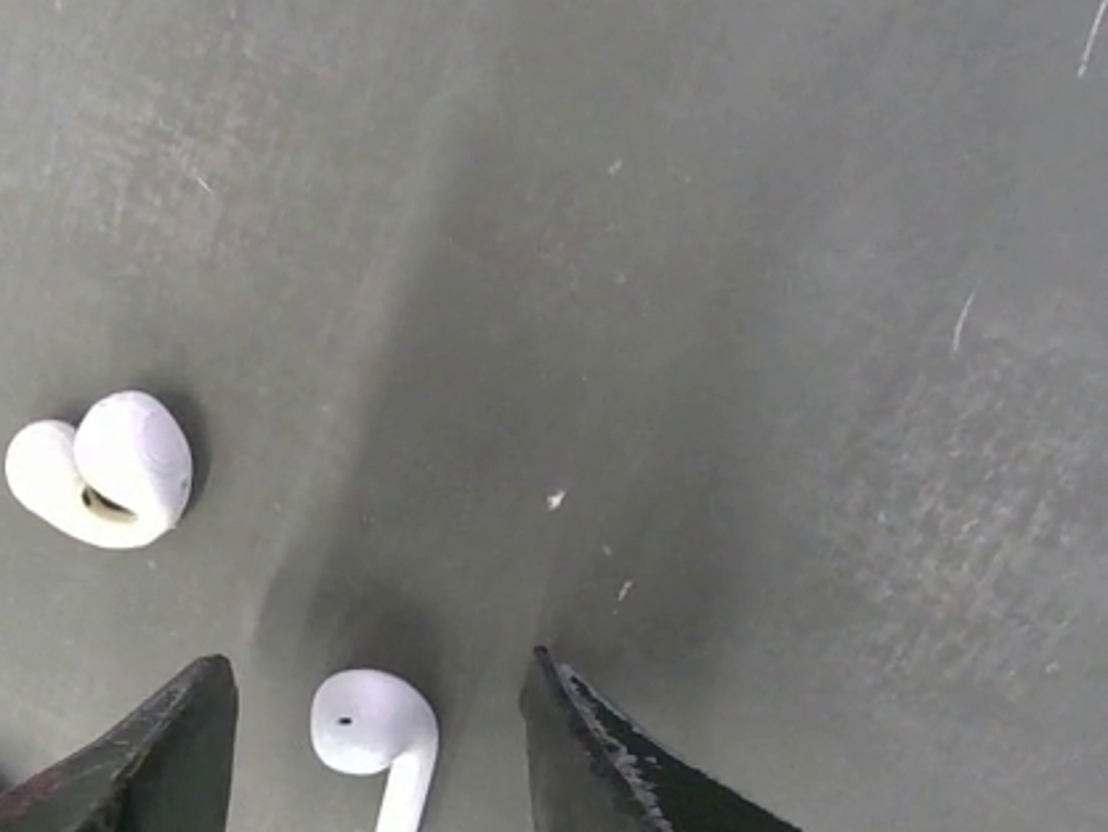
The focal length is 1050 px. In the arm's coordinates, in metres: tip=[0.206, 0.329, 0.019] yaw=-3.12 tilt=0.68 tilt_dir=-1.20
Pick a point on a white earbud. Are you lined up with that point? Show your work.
White earbud: pixel (370, 721)
Where the gripper would land, going straight down: (386, 673)
Gap right in the image ≈ -0.001 m
Gap up in the image ≈ -0.006 m
Image right, in the arm's axes = (cos(yaw), sin(yaw)) = (cos(-3.12), sin(-3.12)) = (-1.000, -0.022)
Image up, in the arm's axes = (-sin(yaw), cos(yaw)) = (0.022, -1.000)
Move = gap right × image right + gap up × image up = -0.001 × (-1.000, -0.022) + (-0.006) × (0.022, -1.000) = (0.001, 0.006) m
Goal = tip + move = (0.206, 0.329) + (0.001, 0.006) = (0.207, 0.335) m
Distance to move = √(0.001² + 0.006²) = 0.006 m
Lined up (within 0.02 m)? 0.006 < 0.02, so yes
